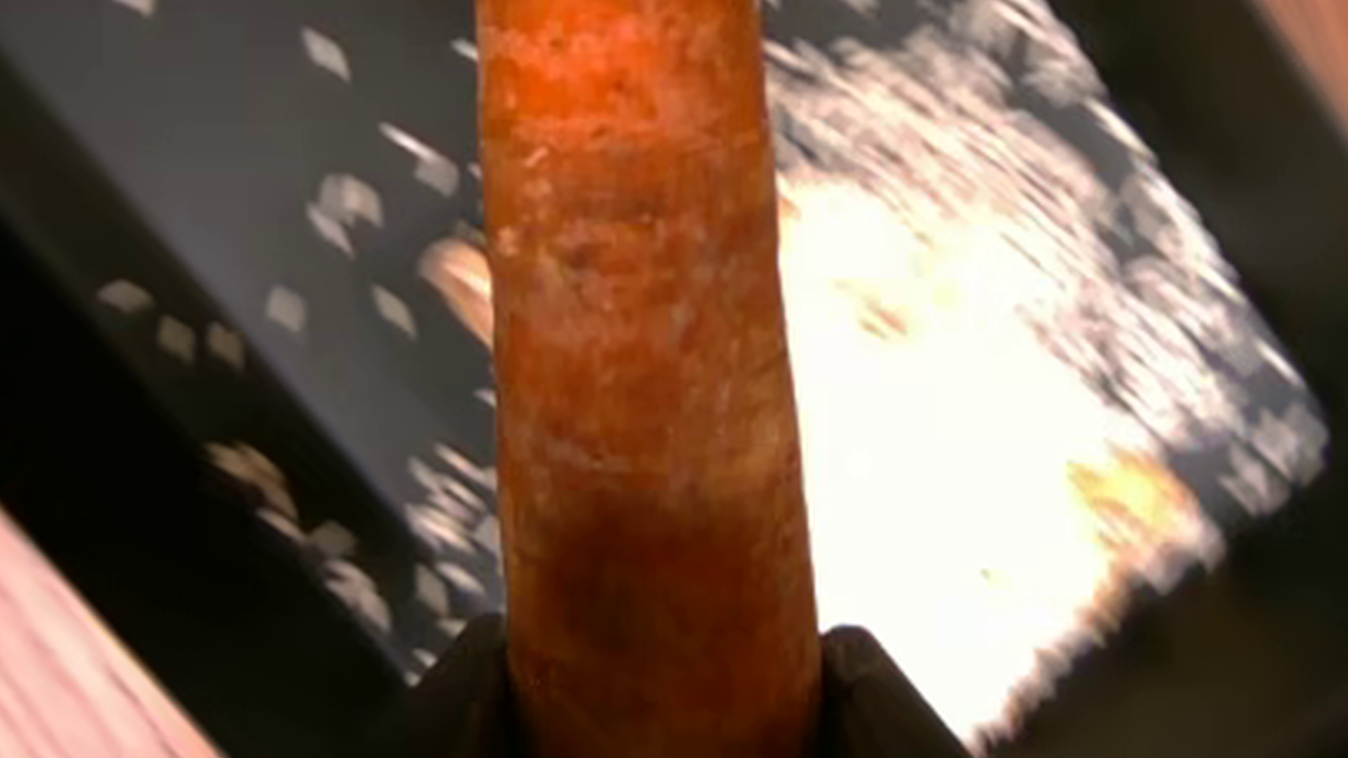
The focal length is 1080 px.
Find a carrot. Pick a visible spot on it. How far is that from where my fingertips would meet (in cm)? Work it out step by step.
Where the fingertips would meet: at (660, 676), depth ≈ 9.5 cm
Carrot: at (650, 451), depth ≈ 8.1 cm
Ahead = object depth - fingertip depth = 8.1 - 9.5 = -1.4 cm
Right of the fingertips ≈ -0.1 cm
Down from the fingertips ≈ -2.2 cm
Total distance = sqrt(ahead^2 + right^2 + down^2) = sqrt((-1.4)^2 + (-0.1)^2 + (-2.2)^2) = 2.6 cm
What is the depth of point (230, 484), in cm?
19.5
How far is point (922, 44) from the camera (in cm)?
18.9
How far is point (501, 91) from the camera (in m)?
0.087
